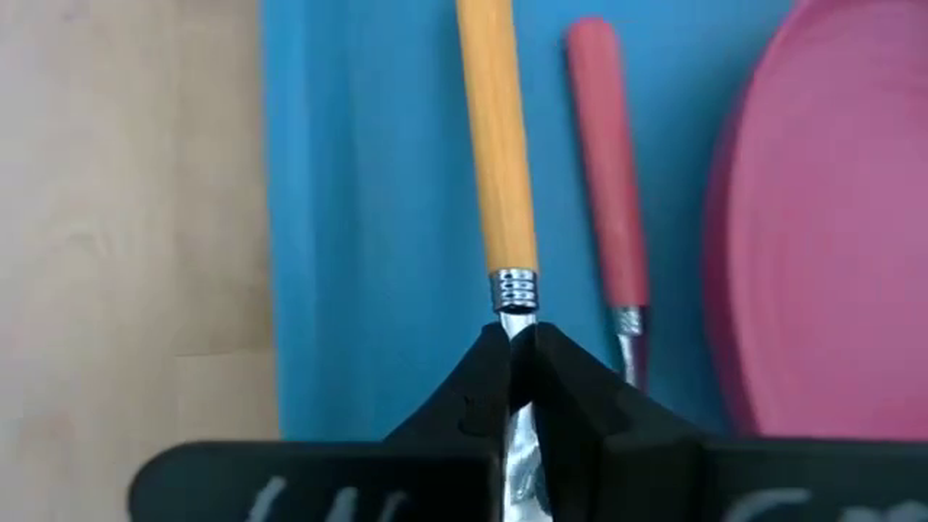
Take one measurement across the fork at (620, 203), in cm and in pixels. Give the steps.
Real size ≈ 1.5 cm
Edges: (590, 207), (637, 201)
Apparent size = √((637 − 590)² + (207 − 201)²) = 47 px
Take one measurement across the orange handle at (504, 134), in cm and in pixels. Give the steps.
Real size ≈ 1.3 cm
Edges: (472, 138), (523, 132)
Apparent size = √((523 − 472)² + (138 − 132)²) = 51 px
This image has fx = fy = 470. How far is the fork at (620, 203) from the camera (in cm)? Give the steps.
Distance = focal length × real size / apparent size = 470 × 1.5 / 47 = 15.0 cm
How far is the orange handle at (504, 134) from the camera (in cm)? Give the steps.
Distance = focal length × real size / apparent size = 470 × 1.3 / 51 = 12.0 cm
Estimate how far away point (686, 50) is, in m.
0.171
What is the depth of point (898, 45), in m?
0.187
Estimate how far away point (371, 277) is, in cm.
13.0
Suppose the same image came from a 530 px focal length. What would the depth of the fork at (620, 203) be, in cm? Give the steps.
Distance = focal length × real size / apparent size = 530 × 1.5 / 47 = 16.9 cm
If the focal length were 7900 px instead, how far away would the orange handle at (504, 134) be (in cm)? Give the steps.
Distance = focal length × real size / apparent size = 7900 × 1.3 / 51 = 201.4 cm
